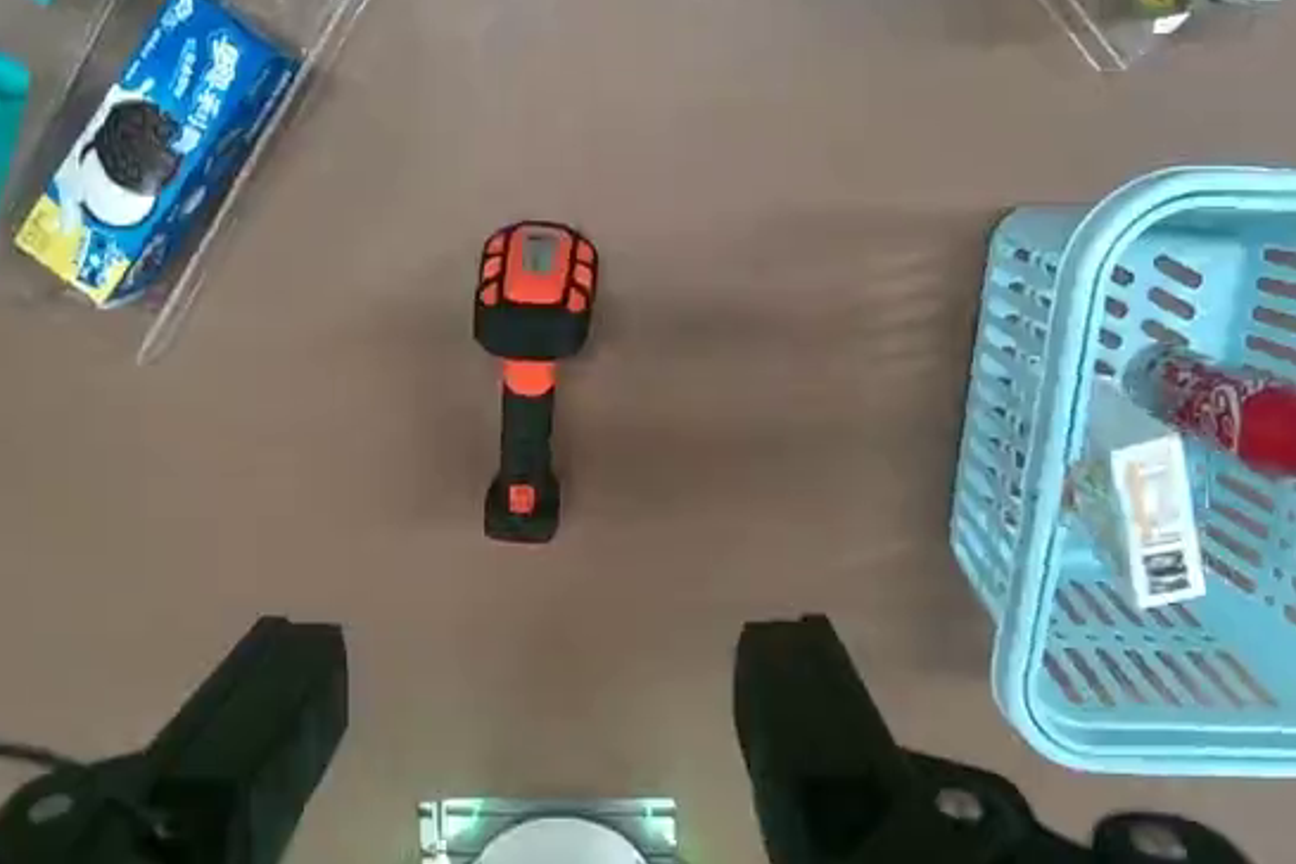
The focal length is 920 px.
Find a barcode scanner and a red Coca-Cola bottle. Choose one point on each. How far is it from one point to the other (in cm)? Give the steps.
Barcode scanner: pixel (537, 283), depth ≈ 53.5 cm
Red Coca-Cola bottle: pixel (1249, 414), depth ≈ 50.9 cm
Difference across the image ≈ 40.7 cm
Depth difference = 53.5 − 50.9 = 2.6 cm
Distance = √(difference across the image² + depth difference²) = √(40.7² + 2.6²) = 40.8 cm
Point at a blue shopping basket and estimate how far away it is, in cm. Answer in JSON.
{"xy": [1223, 259], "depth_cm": 60.0}
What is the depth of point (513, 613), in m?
0.66
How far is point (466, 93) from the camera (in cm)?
57.6
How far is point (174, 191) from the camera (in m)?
0.50
